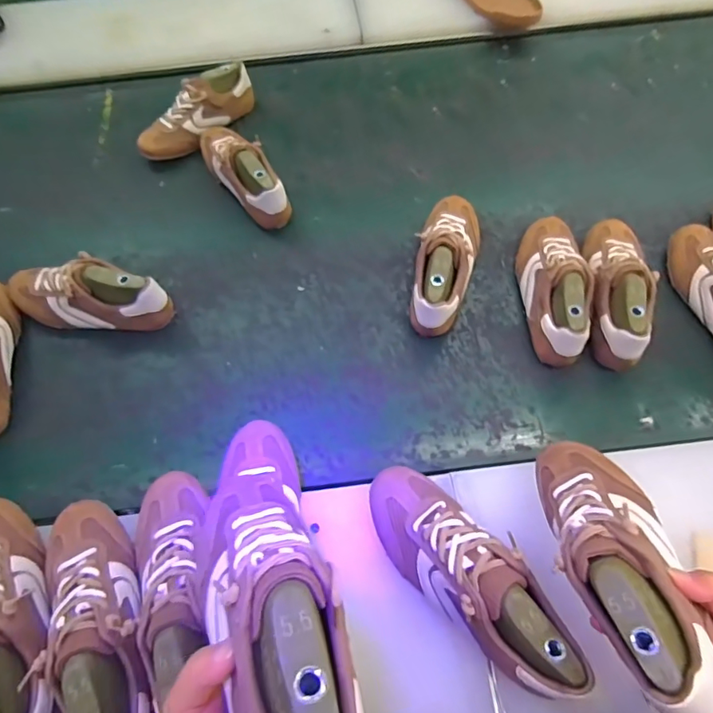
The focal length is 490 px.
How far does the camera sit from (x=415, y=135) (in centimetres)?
88.2

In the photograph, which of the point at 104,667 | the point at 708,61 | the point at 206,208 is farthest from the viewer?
the point at 708,61

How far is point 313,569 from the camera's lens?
0.959ft

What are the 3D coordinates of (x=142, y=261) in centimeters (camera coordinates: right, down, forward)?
(-33.3, -14.7, 76.4)

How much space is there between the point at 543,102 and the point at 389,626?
0.904 meters

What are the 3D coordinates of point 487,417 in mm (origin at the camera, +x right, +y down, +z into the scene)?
(164, 76, 614)

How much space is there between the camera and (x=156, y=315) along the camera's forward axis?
2.214 feet

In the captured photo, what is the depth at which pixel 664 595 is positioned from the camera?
34.9 cm

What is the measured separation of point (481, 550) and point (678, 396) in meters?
0.367

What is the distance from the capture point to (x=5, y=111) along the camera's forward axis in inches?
36.90

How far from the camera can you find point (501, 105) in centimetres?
90.6

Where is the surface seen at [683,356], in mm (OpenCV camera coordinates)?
(425, -1, 639)

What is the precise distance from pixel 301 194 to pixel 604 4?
839mm

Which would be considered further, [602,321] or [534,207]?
[534,207]

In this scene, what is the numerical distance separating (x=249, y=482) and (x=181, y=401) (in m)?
0.285

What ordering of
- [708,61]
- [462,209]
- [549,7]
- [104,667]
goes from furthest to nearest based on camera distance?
[549,7]
[708,61]
[462,209]
[104,667]

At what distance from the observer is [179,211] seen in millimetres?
819

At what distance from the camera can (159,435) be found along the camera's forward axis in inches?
24.52

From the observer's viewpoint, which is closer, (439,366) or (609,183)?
(439,366)

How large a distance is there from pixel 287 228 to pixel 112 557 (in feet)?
1.706

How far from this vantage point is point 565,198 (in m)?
0.797

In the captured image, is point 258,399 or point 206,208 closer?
point 258,399

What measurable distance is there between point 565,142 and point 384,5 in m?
0.477
